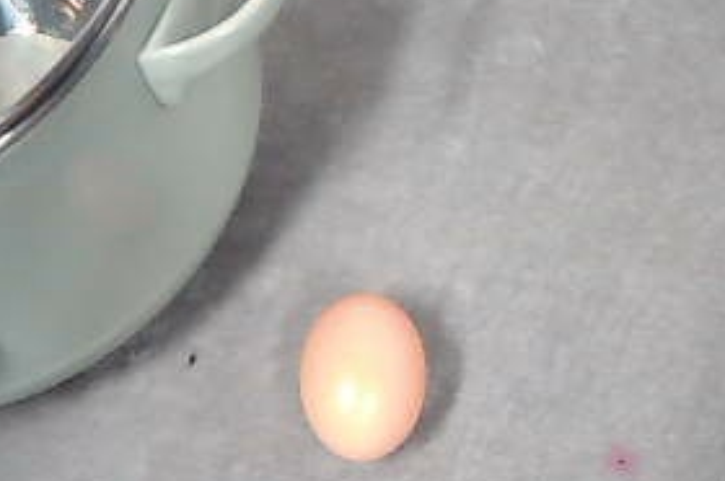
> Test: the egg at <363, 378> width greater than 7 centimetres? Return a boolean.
false
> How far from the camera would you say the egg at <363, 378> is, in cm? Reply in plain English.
The egg at <363, 378> lies at roughly 38 centimetres from the camera.
